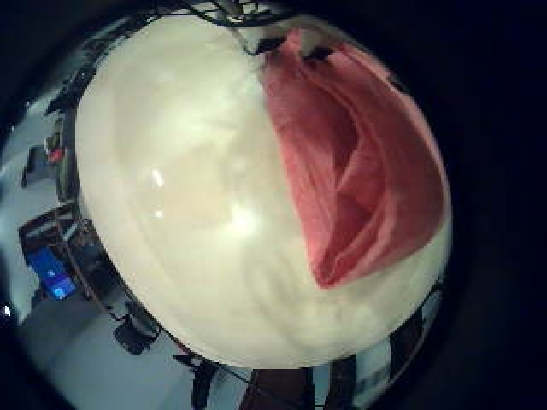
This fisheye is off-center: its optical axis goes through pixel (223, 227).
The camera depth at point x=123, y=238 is 128 mm.
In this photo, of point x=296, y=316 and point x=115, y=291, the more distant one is point x=115, y=291.
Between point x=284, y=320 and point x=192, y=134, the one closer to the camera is point x=192, y=134.
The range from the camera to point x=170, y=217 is 89 mm.
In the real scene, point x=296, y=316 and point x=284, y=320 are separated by 12 mm, point to point.
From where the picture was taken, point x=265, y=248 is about 73 mm away.
